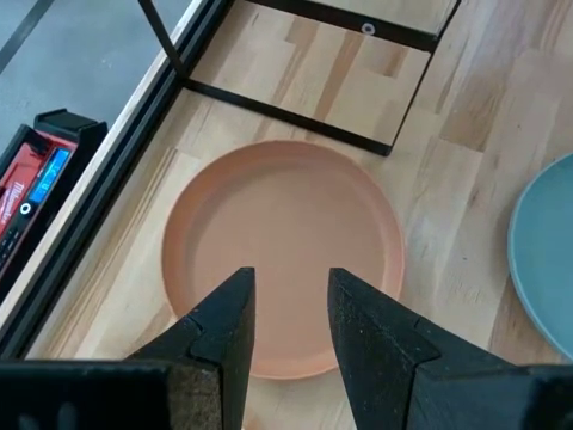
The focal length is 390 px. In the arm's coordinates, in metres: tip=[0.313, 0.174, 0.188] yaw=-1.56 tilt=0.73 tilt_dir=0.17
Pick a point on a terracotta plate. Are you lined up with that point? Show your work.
Terracotta plate: at (281, 213)
Spot straight below the gripper: (312, 336)
Error right in the image ≈ -0.022 m
Error up in the image ≈ 0.098 m
Image right, in the arm's axes = (cos(yaw), sin(yaw)) = (cos(-1.56), sin(-1.56)) = (0.011, -1.000)
Image up, in the arm's axes = (-sin(yaw), cos(yaw)) = (1.000, 0.011)
Move = error right × image right + error up × image up = -0.022 × (0.011, -1.000) + 0.098 × (1.000, 0.011) = (0.098, 0.023) m
New position = tip + move = (0.313, 0.174) + (0.098, 0.023) = (0.411, 0.197) m
Length of the move = √(0.098² + 0.023²) = 0.101 m
Lined up (within 0.02 m)? 0.101 ≥ 0.02, so no
